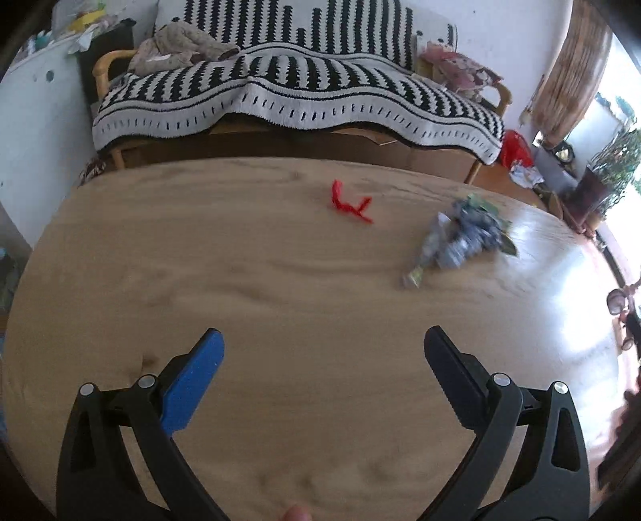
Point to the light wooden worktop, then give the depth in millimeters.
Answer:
[240,281], 215 millimeters

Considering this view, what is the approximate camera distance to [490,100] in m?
0.782

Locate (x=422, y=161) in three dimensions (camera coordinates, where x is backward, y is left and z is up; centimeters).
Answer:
(-133.2, -61.2, 59.9)

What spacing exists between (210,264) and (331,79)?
69.9 centimetres

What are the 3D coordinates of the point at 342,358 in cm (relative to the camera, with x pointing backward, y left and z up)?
(-18.8, -1.7, -8.0)

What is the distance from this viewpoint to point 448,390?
79 millimetres

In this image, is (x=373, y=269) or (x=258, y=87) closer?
(x=373, y=269)

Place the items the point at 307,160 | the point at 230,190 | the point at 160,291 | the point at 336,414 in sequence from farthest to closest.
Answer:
the point at 307,160 > the point at 230,190 > the point at 160,291 > the point at 336,414

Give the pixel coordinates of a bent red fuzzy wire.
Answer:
[337, 196]

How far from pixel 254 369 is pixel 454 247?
0.229m

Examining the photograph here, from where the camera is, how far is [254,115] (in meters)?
0.615

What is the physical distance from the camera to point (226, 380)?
16.4cm

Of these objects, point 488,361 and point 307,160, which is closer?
point 488,361

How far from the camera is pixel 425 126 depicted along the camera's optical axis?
72.9 centimetres

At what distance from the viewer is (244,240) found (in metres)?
0.241

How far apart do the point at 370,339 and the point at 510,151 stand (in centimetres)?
237.2

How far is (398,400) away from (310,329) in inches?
3.80

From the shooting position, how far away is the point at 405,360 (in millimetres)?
193

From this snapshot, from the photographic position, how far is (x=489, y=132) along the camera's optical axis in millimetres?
758
